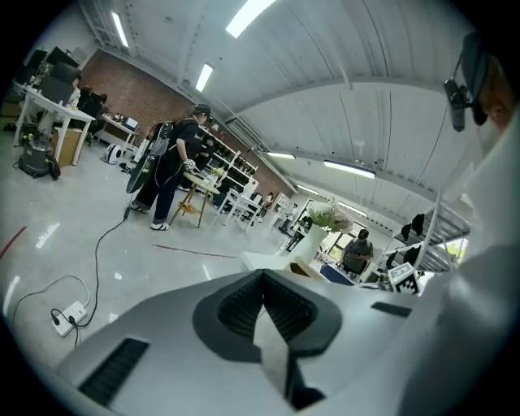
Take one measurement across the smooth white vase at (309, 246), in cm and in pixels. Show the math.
Physical span ≈ 7.8 cm
Opposite edges: (301, 239), (316, 252)
Apparent span = √((316 − 301)² + (252 − 239)²) = 20 px
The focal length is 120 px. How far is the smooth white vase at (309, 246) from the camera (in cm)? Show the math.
Distance from the camera = focal length × physical span ÷ apparent span = 120 × 7.8 ÷ 20 = 46.8 cm
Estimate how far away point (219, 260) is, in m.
1.520
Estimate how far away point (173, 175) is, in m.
1.158
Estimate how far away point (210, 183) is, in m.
1.773
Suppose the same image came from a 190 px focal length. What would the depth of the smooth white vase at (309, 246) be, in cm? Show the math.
Distance from the camera = focal length × physical span ÷ apparent span = 190 × 7.8 ÷ 20 = 74.1 cm
